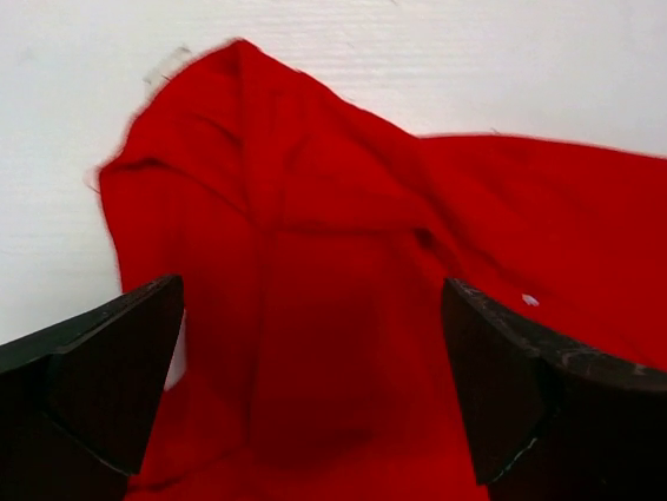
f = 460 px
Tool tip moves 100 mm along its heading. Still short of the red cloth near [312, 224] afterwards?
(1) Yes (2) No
2
